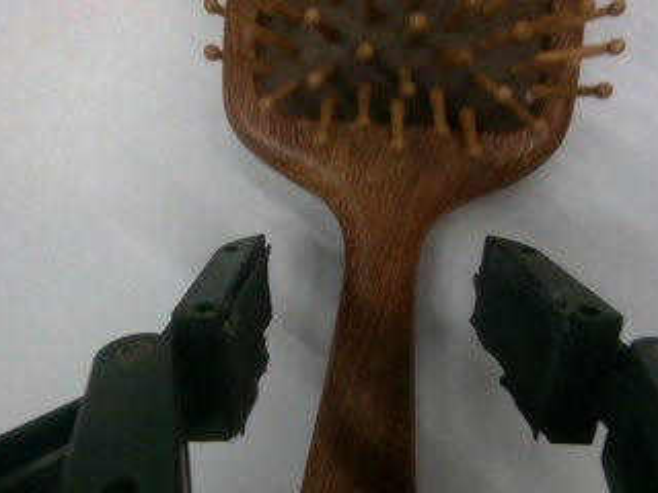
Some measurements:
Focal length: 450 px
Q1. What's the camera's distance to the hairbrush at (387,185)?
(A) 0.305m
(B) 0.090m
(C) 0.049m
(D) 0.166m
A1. B

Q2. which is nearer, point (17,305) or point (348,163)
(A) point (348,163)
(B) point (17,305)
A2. A

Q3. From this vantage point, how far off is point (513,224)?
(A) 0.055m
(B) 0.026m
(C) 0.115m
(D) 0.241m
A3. C

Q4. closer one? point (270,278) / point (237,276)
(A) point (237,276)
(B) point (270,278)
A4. A

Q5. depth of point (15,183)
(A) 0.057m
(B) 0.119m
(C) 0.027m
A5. B

